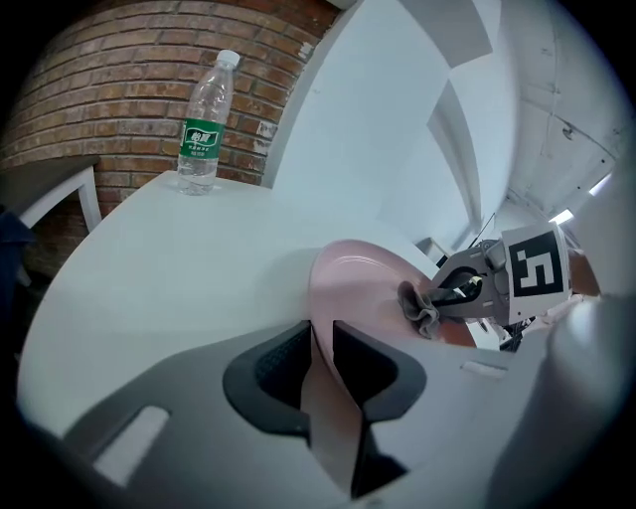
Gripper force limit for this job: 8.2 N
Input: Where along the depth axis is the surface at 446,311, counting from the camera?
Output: 15.8 cm
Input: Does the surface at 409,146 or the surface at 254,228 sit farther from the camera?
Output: The surface at 409,146
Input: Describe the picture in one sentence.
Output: One gripper holds the edge of a pink plate while another presses a grey cloth against it, over a white table with a plastic bottle near a brick wall.
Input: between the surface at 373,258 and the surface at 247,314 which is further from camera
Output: The surface at 373,258
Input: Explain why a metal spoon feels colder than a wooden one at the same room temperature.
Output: Metal conducts heat away from your hand faster than wood does.
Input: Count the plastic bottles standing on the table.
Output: One bottle
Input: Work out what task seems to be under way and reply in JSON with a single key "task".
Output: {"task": "wiping a pink plate with a cloth"}
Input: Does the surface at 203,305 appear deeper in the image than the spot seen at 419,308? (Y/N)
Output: N
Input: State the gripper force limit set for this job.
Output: 8.2 N
